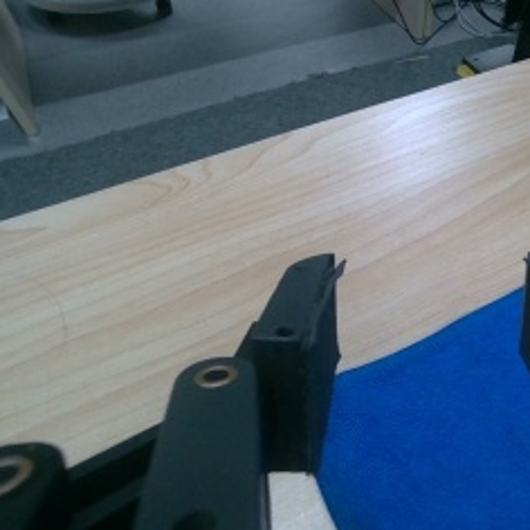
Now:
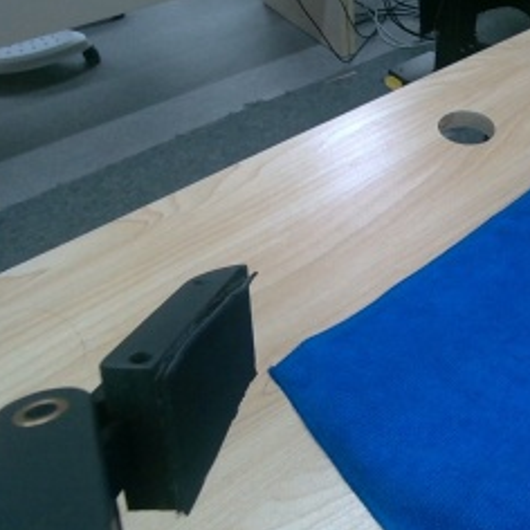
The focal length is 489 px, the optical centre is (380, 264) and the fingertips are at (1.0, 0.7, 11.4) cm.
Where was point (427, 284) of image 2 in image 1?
[504, 321]
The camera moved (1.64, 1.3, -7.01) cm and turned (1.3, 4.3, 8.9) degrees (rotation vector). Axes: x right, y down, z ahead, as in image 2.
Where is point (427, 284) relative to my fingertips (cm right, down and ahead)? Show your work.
Same point in image 1: (504, 321)
Lens distortion: small
Corrected for the turn = (504, 321) rotated by (-1.3, -4.3, -8.9) degrees = (474, 314)
Parallax in x = 474 − 427 = 47 px
Pixels from centre = 474 − 380 = 94 px
Depth = (focal length × move right − pixels from centre × move ahead) / parallax = (489 × 1.64 − 94 × (-7.01)) / 47 = (801.96 − (-658.94)) / 47 = 1460.9 / 47 = 31.1 cm
Right of the camera = (x − centre x) × depth / focal length = (427 − 380) × 31.1 / 489 = 3.0 cm
Down from the camera = (y − centre y) × depth / focal length = (284 − 264) × 31.1 / 489 = 1.3 cm
Offset = (right, down, depth) − fingertips = (3.0, 1.3, 31.1) − (1.0, 0.7, 11.4) = (2.0, 0.6, 19.7) cm
Would closing now pinch that exact spot? no
